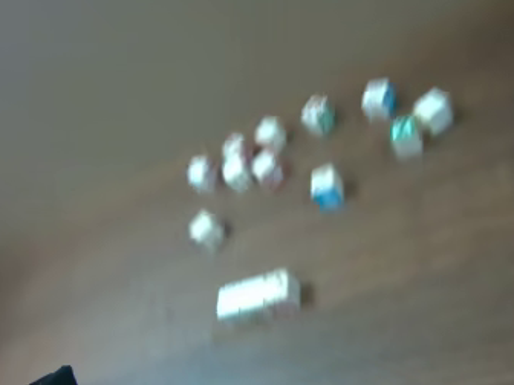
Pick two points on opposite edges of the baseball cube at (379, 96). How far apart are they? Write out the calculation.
Actual span: about 4.9 cm
Opposite edges: (379, 80), (379, 118)
Span in pixels = 118 - 80 = 38 px
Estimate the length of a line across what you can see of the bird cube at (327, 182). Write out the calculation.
Actual span: about 5.4 cm
Opposite edges: (327, 165), (327, 210)
Span in pixels = 210 - 165 = 45 px
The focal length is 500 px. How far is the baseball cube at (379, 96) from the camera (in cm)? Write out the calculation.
Depth = focal length * actual span / span in pixels = 500 * 4.9 / 38 = 64.5 cm
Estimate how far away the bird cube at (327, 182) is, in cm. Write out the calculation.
Depth = focal length * actual span / span in pixels = 500 * 5.4 / 45 = 60.0 cm
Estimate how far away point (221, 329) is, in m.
0.582
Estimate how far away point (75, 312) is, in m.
0.744
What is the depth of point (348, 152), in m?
0.653
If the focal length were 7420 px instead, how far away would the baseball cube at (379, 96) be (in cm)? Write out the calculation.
Depth = focal length * actual span / span in pixels = 7420 * 4.9 / 38 = 956.8 cm
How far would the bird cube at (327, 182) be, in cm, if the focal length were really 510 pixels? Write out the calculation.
Depth = focal length * actual span / span in pixels = 510 * 5.4 / 45 = 61.2 cm
